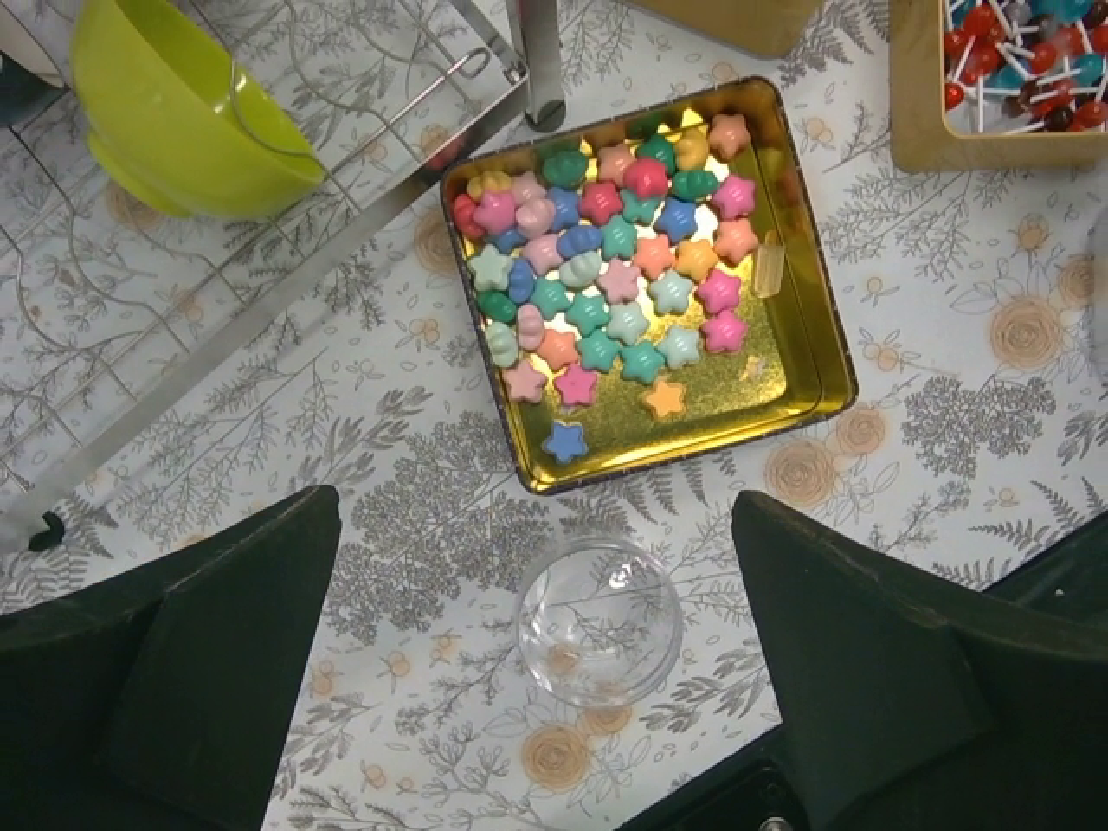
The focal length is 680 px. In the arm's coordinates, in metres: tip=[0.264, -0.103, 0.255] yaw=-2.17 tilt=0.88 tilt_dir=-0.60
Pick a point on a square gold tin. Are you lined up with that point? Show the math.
Square gold tin: pixel (814, 371)
Where the gripper would land, going straight down: (542, 454)
Error right in the image ≈ 0.145 m
Error up in the image ≈ 0.045 m
Image right, in the arm's axes = (cos(yaw), sin(yaw)) = (cos(-2.17), sin(-2.17)) = (-0.564, -0.826)
Image up, in the arm's axes = (-sin(yaw), cos(yaw)) = (0.826, -0.564)
Move = error right × image right + error up × image up = 0.145 × (-0.564, -0.826) + 0.045 × (0.826, -0.564) = (-0.045, -0.145) m
Goal = tip + move = (0.264, -0.103) + (-0.045, -0.145) = (0.219, -0.248) m
Distance to move = √((-0.045)² + (-0.145)²) = 0.152 m
Lined up (within 0.02 m)? 0.152 ≥ 0.02, so no
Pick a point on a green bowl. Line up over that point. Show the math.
Green bowl: pixel (175, 104)
Where the gripper would land, going straight down: (542, 454)
Error right in the image ≈ -0.137 m
Error up in the image ≈ 0.137 m
Image right, in the arm's axes = (cos(yaw), sin(yaw)) = (cos(-2.17), sin(-2.17)) = (-0.564, -0.826)
Image up, in the arm's axes = (-sin(yaw), cos(yaw)) = (0.826, -0.564)
Move = error right × image right + error up × image up = -0.137 × (-0.564, -0.826) + 0.137 × (0.826, -0.564) = (0.190, 0.036) m
Goal = tip + move = (0.264, -0.103) + (0.190, 0.036) = (0.454, -0.067) m
Distance to move = √(0.190² + 0.036²) = 0.193 m
Lined up before the move (within 0.02 m)? 0.193 ≥ 0.02, so no
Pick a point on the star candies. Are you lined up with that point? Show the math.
Star candies: pixel (606, 260)
Where the gripper would land, going straight down: (542, 454)
Error right in the image ≈ 0.036 m
Error up in the image ≈ 0.106 m
Image right, in the arm's axes = (cos(yaw), sin(yaw)) = (cos(-2.17), sin(-2.17)) = (-0.564, -0.826)
Image up, in the arm's axes = (-sin(yaw), cos(yaw)) = (0.826, -0.564)
Move = error right × image right + error up × image up = 0.036 × (-0.564, -0.826) + 0.106 × (0.826, -0.564) = (0.067, -0.090) m
Goal = tip + move = (0.264, -0.103) + (0.067, -0.090) = (0.331, -0.193) m
Distance to move = √(0.067² + (-0.090)²) = 0.112 m
Lined up (within 0.02 m)? 0.112 ≥ 0.02, so no
